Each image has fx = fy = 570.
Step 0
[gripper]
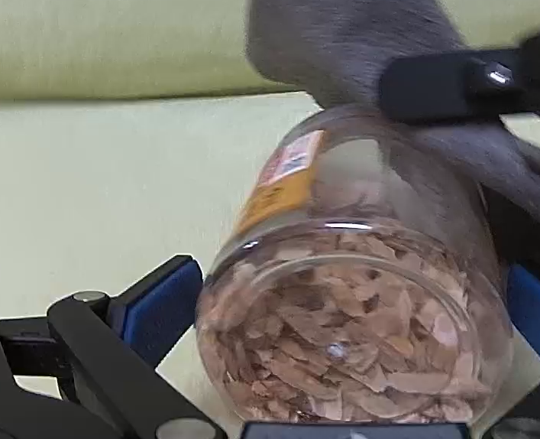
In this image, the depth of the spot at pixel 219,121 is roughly 42 centimetres.
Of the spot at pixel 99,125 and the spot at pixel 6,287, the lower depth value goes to the spot at pixel 6,287.
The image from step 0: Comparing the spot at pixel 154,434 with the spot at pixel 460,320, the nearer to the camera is the spot at pixel 154,434.
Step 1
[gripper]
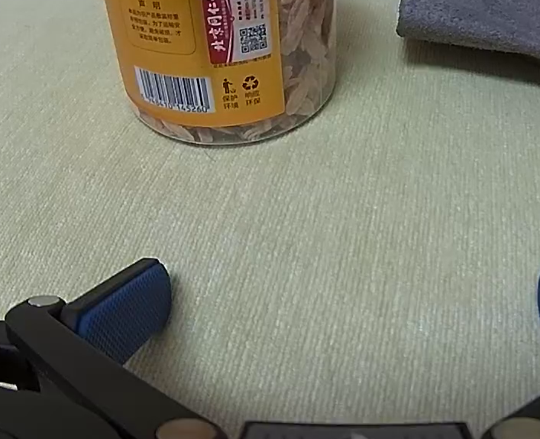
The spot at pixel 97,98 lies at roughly 20 centimetres from the camera.
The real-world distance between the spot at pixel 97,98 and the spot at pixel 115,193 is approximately 5 centimetres.
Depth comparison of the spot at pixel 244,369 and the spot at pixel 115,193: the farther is the spot at pixel 115,193.
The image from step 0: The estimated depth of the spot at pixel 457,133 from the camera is 13 centimetres.
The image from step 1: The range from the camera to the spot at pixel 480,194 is 16 centimetres.
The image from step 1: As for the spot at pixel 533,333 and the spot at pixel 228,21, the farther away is the spot at pixel 228,21.
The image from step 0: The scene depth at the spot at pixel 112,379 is 9 centimetres.
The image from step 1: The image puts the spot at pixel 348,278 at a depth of 15 centimetres.
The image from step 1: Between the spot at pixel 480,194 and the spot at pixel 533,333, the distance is 5 centimetres.
